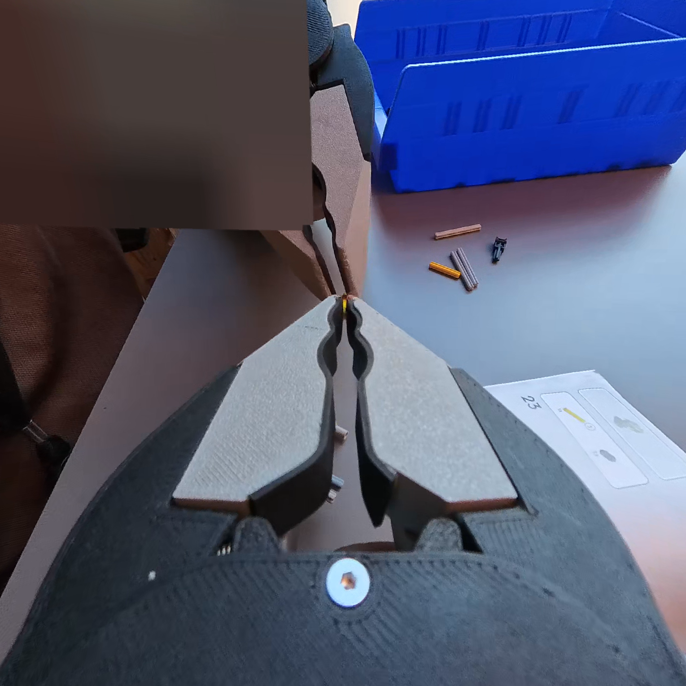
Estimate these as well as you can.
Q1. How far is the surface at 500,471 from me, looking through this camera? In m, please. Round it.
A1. 0.07

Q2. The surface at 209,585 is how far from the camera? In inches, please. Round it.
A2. 2

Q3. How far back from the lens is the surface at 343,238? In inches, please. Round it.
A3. 6

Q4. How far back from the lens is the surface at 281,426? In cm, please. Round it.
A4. 8

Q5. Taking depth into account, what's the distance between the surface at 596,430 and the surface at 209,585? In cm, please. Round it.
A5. 19

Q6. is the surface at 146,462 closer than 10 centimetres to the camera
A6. yes

